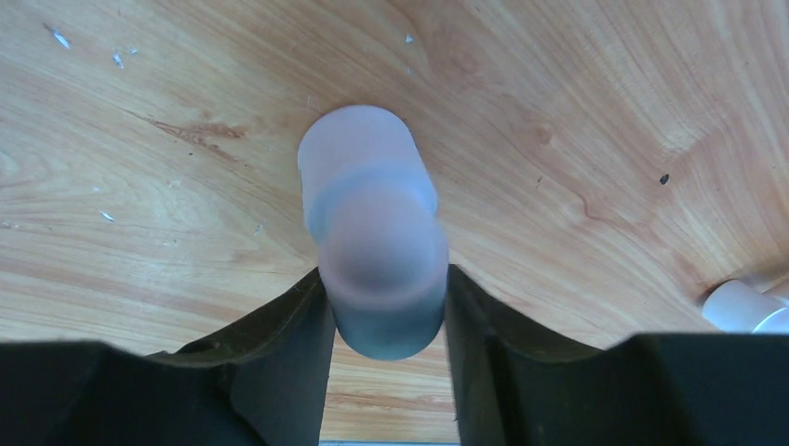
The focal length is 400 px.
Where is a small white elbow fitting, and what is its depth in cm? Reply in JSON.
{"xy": [368, 190], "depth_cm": 10.4}
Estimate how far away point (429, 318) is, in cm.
11.0
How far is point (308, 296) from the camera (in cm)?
10.4
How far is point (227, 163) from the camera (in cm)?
12.1
